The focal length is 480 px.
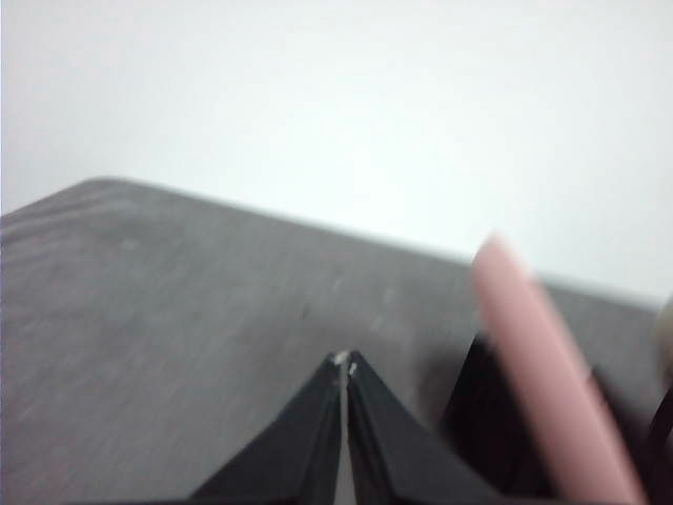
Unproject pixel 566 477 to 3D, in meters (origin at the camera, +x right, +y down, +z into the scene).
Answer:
(0.104, 0.105, 0.225)

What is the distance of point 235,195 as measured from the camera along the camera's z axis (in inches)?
28.99

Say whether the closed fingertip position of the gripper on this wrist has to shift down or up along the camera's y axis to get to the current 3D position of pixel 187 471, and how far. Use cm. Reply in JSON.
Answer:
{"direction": "down", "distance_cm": 10.1}

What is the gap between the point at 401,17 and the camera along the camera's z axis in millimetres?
619

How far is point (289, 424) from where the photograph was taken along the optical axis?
87mm

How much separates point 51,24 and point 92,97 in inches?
4.06

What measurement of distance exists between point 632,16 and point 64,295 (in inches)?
28.32

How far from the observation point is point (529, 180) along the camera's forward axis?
2.297 ft

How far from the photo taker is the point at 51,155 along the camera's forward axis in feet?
2.368

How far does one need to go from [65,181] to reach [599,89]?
0.781 m

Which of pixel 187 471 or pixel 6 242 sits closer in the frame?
pixel 187 471

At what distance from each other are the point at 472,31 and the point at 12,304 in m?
0.593

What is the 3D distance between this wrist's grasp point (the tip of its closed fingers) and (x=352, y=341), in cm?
34.7

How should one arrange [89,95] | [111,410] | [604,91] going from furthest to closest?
[89,95], [604,91], [111,410]

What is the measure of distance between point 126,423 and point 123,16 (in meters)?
0.563

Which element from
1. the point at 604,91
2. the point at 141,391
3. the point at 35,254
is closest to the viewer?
the point at 141,391

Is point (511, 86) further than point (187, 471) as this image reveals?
Yes

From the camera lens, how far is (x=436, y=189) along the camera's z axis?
2.346 ft

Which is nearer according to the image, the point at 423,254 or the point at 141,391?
the point at 141,391

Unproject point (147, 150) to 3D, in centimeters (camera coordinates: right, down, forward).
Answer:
(-29.4, -15.3, 71.7)

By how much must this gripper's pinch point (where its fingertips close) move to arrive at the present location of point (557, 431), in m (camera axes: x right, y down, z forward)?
(0.100, 0.055, 0.105)

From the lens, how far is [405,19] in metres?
0.620

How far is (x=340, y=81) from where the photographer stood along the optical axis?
25.95 inches

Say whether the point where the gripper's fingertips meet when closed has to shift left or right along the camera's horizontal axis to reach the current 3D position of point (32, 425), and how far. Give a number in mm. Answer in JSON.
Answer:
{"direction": "left", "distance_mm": 190}

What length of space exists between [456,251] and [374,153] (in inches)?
7.98

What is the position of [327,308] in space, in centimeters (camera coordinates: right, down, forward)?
(-1.8, 6.1, 51.6)

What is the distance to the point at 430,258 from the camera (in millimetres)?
755
